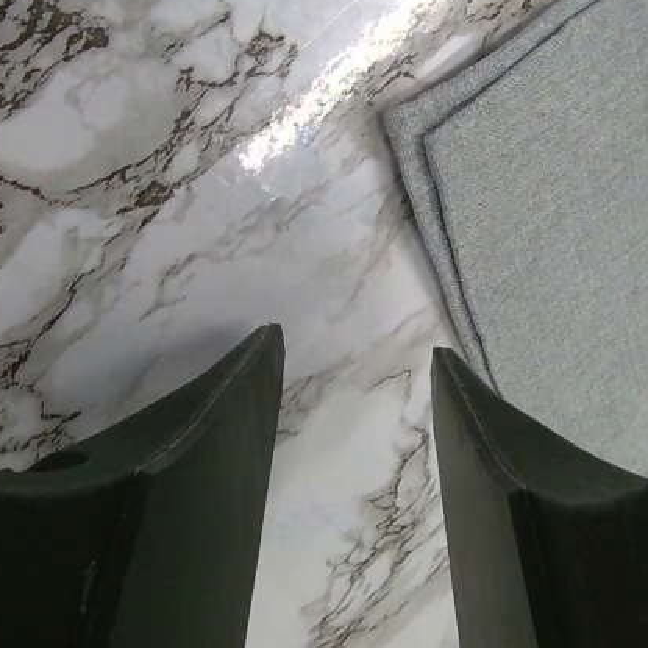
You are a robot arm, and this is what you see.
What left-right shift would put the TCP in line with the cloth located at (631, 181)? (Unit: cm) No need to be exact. right by 10 centimetres
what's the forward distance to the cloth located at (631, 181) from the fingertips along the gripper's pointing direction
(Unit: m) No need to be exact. ~0.10 metres
